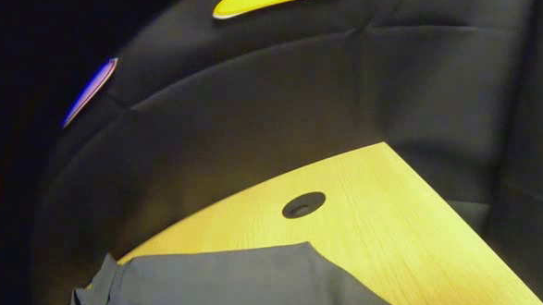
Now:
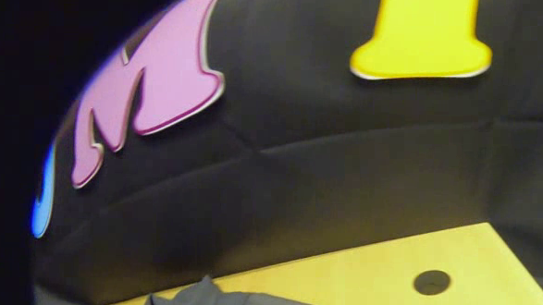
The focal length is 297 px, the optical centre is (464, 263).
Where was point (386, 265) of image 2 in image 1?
[263, 200]
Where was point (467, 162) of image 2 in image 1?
[340, 75]
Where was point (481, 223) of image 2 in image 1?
[375, 144]
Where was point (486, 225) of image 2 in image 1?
[381, 146]
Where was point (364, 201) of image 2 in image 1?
[235, 137]
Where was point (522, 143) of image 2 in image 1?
[403, 49]
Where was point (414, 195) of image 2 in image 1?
[287, 121]
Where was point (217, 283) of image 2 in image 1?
[125, 262]
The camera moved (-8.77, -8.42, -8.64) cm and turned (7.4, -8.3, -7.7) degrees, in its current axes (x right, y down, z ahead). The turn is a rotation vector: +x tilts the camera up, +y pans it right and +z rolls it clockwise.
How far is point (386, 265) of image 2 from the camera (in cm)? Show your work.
Match in image 1: (263, 200)
Lens distortion: too large to triangulate
Depth ≈ 44.8 cm
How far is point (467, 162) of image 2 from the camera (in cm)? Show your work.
Match in image 1: (340, 75)
Lens distortion: too large to triangulate
Depth ≈ 44.2 cm
